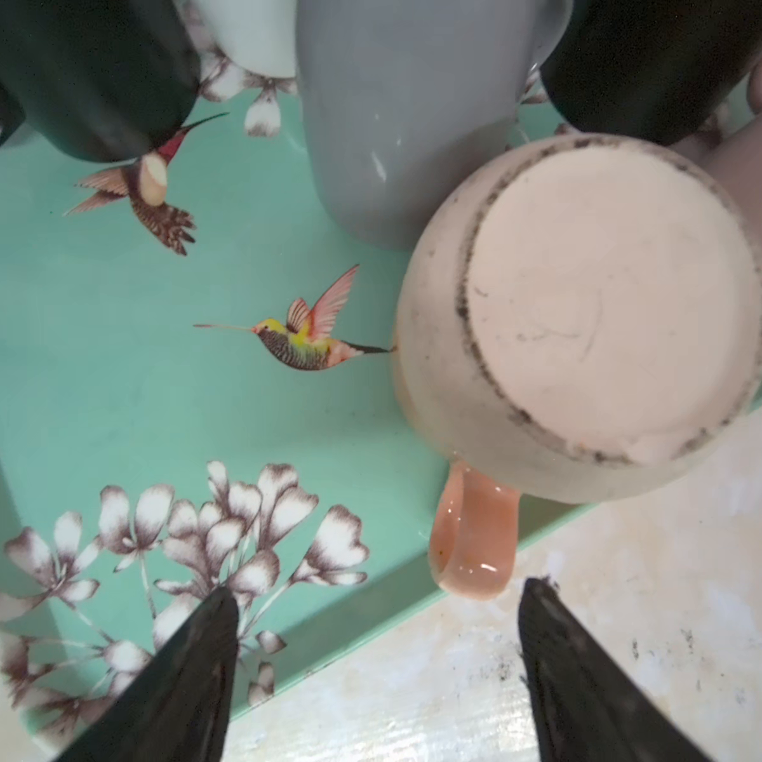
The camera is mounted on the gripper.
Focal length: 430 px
If only the gripper can be moved, which way, left or right, should it go in the camera image to line up with the peach mug seen at 589,310? right
To close the gap between the peach mug seen at 589,310 and the grey mug seen at 409,119 by moving only the grey mug seen at 409,119, which way should the arm slide it in the image, right or left? right
If this image were displayed mirrored, would the part of the teal bird-pattern tray seen at 80,297 show up on the right or left half? right
